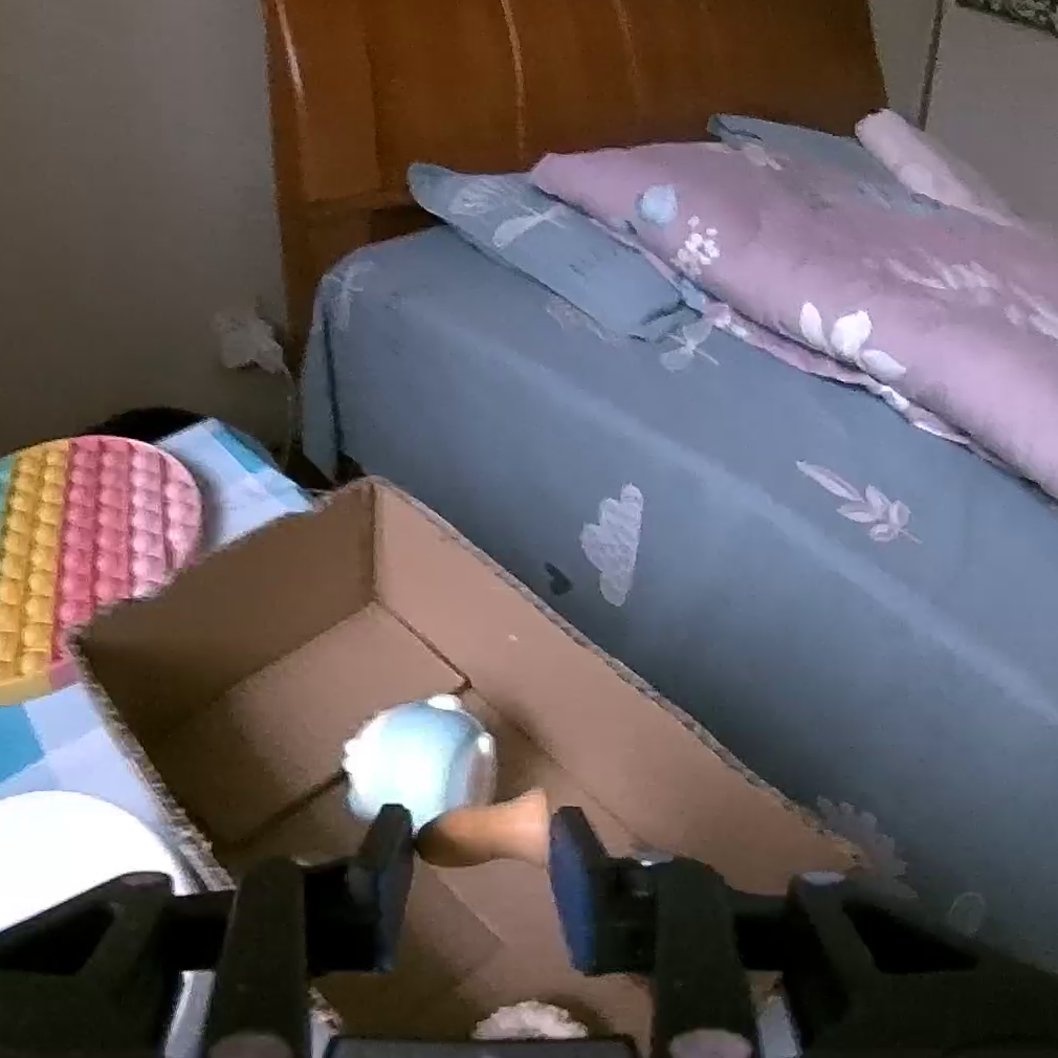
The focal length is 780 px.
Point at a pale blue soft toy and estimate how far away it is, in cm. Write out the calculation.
Location: (422, 755)
Opposite edges: (347, 790), (491, 735)
Size in the image = √((491 - 347)² + (790 - 735)²) = 154 px
Physical size ≈ 5.1 cm
Depth = focal length · physical size / size in the image = 780 · 5.1 / 154 = 25.8 cm
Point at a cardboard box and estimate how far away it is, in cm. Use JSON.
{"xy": [236, 684], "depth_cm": 30.6}
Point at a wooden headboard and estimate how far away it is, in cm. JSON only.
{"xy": [457, 50], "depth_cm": 87.2}
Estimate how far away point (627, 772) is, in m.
0.256
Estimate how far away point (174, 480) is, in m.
0.403
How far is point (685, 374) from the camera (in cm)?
73.8
